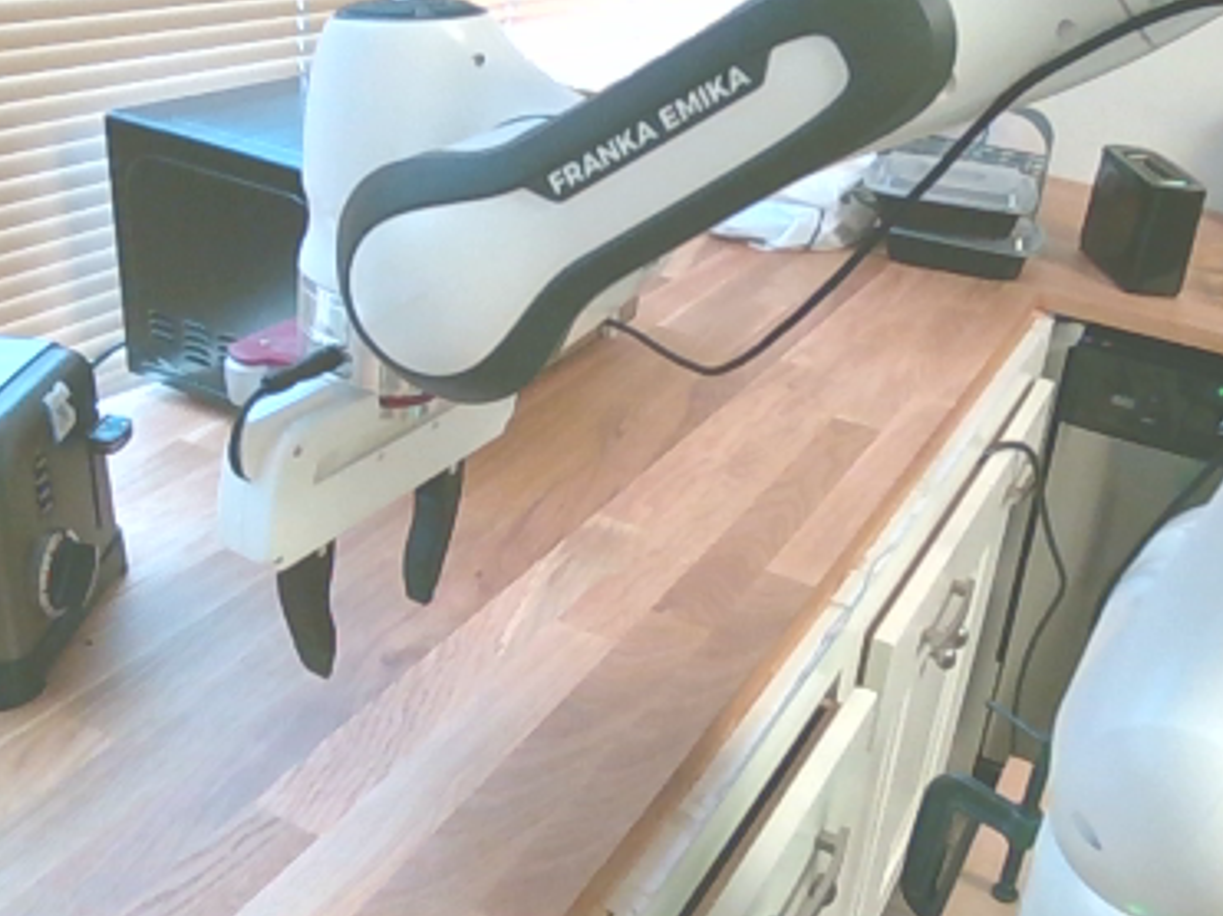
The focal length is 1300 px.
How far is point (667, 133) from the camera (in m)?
0.456
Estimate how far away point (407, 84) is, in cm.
56.2
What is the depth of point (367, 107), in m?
0.565
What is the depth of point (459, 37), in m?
0.565
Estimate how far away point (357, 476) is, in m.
0.647
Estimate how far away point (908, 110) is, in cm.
45.1
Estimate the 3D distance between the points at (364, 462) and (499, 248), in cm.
21.1
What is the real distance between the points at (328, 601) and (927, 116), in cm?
40.1
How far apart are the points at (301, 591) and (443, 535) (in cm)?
10.6
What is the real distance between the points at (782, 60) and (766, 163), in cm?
3.5
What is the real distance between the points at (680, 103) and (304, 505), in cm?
28.7
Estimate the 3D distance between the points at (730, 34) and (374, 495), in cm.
33.1
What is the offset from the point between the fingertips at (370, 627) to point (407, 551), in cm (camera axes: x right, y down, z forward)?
1.6, -4.1, 2.3
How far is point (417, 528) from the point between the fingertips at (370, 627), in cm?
6.2
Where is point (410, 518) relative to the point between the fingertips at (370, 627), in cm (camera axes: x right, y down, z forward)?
2.0, -6.1, 1.2
